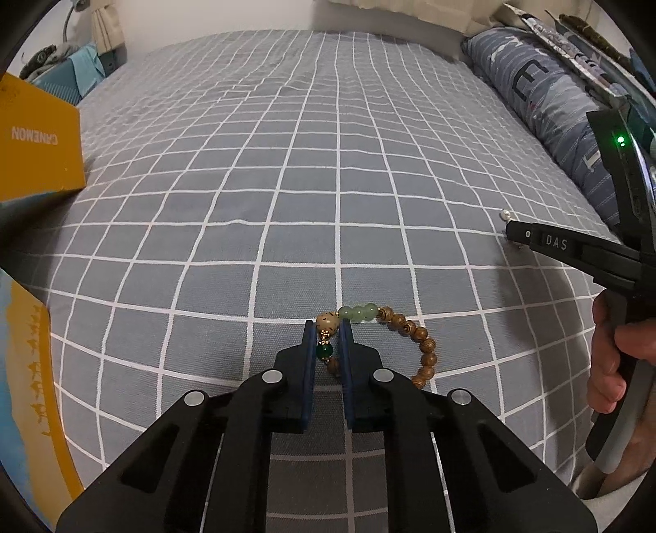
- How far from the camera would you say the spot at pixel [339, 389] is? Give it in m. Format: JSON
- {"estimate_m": 0.117}
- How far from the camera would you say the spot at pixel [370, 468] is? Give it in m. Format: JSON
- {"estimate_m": 0.096}
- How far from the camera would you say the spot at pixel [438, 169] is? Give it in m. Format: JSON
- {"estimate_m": 0.246}
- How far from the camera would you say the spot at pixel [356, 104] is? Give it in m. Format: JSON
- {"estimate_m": 0.337}
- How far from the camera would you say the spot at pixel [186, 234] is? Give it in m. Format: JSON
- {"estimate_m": 0.164}
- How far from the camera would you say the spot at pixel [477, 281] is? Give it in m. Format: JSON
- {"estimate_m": 0.163}
